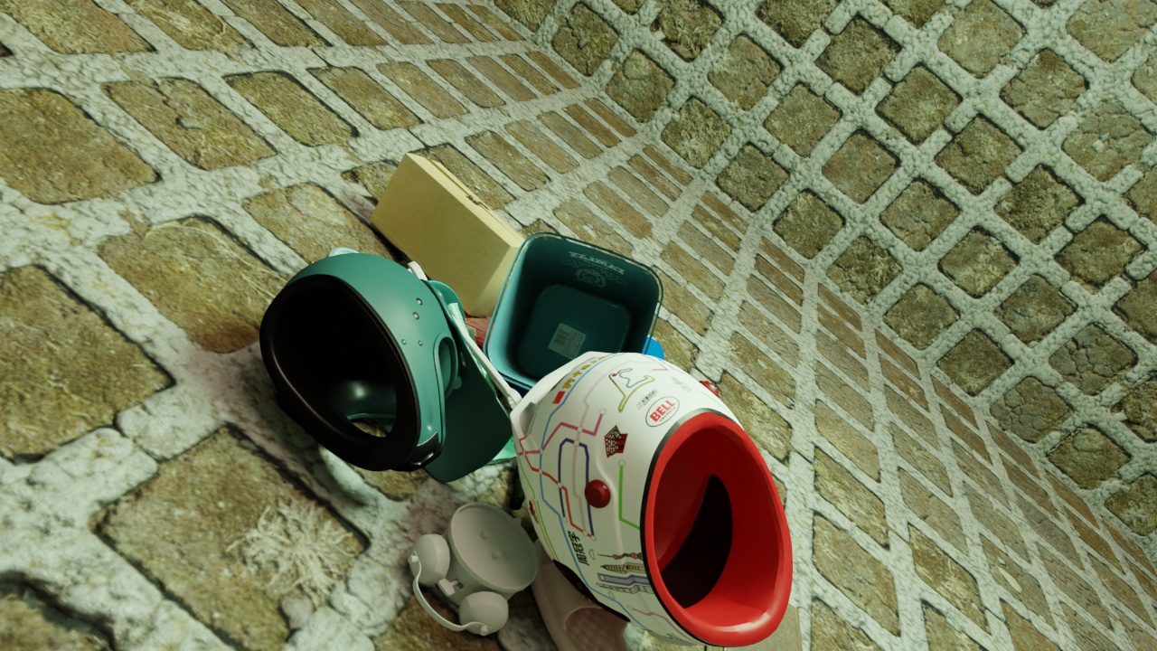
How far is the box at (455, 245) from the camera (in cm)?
123.8
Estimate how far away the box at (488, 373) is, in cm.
103.1
